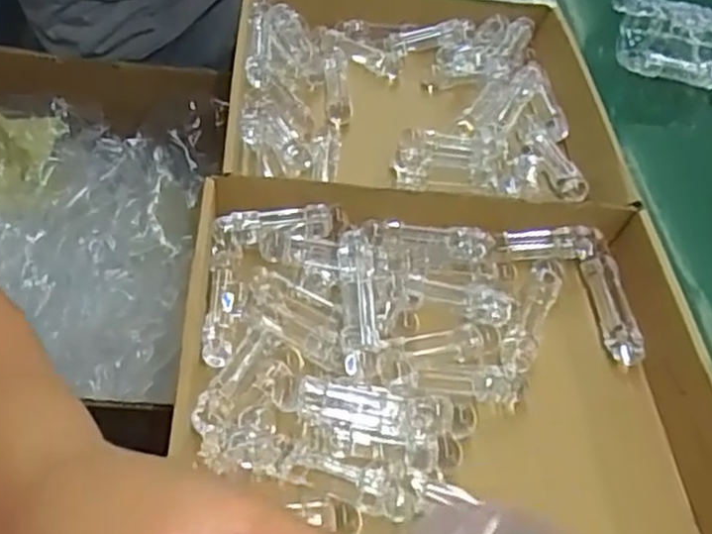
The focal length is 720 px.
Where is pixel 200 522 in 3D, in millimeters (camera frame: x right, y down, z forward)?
(-42, 67, 199)

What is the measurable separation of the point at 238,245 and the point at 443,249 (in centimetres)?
14.6

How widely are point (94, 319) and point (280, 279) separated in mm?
266

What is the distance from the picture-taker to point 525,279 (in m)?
0.535

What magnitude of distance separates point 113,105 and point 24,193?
14.7 cm

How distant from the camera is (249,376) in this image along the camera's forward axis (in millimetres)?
456

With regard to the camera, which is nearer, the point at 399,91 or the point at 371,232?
the point at 371,232

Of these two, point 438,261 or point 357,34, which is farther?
point 357,34

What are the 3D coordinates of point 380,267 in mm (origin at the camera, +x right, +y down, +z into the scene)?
(15, -2, 504)

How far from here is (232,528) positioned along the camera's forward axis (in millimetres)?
200

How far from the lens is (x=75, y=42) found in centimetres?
91.0

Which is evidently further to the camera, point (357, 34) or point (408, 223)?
point (357, 34)

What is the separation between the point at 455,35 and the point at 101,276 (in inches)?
16.30

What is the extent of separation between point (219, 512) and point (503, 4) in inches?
24.82

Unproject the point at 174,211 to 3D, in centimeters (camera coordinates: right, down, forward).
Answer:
(-21.7, -6.6, 83.7)

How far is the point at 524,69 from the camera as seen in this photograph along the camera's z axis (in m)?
0.668

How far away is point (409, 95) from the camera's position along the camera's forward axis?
0.681m

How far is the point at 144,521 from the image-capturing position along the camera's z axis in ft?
0.648

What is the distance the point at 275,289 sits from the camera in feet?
1.631

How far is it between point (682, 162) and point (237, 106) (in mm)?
488

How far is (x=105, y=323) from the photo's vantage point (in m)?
0.691
